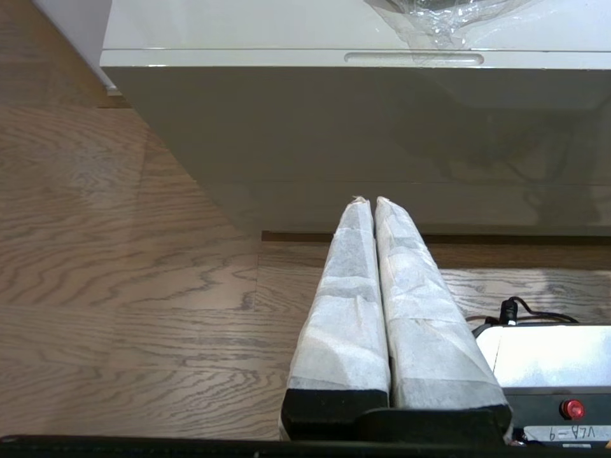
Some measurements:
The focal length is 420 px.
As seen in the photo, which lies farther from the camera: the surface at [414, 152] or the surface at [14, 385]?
surface at [14, 385]
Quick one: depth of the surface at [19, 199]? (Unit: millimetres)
1041
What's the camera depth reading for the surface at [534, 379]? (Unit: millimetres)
592
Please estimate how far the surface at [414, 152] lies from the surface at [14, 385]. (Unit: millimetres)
957
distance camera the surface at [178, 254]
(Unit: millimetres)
963
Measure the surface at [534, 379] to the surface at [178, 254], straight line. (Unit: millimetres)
748
